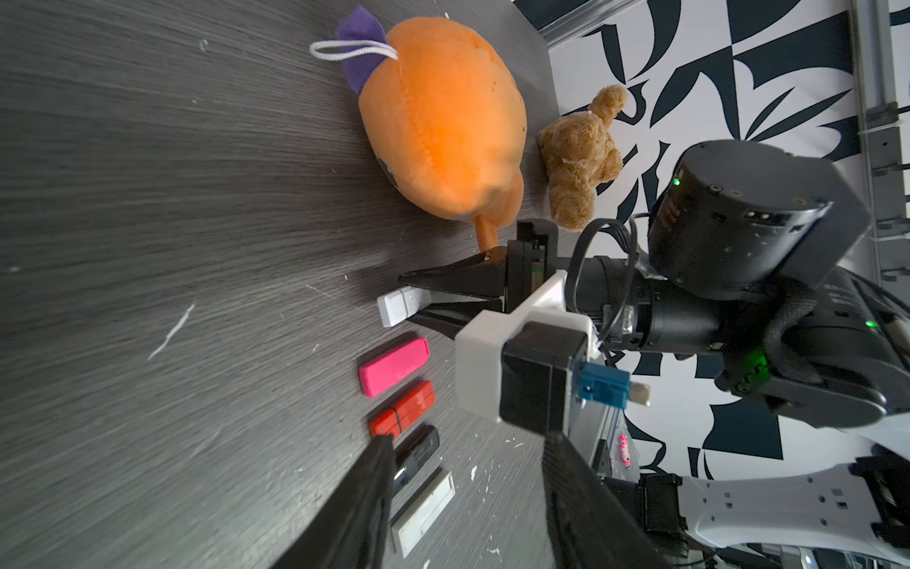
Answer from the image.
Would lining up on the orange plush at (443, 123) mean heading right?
No.
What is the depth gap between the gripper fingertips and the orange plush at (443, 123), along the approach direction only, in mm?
124 millimeters in the pointing direction.
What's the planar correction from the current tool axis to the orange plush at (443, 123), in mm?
You'd move 11 millimeters to the left and 78 millimeters up.
